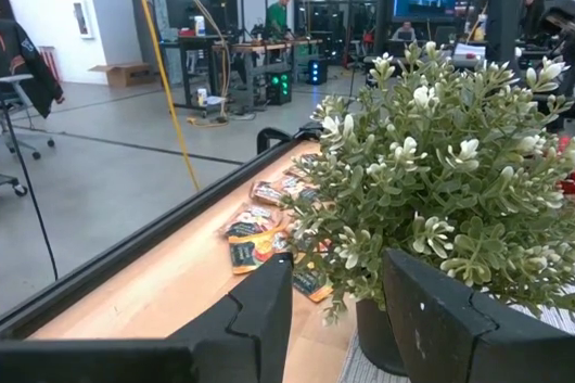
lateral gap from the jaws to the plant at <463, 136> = Right 6.8 centimeters
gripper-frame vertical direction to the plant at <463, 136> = Up
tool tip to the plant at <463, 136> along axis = 7.2 centimeters
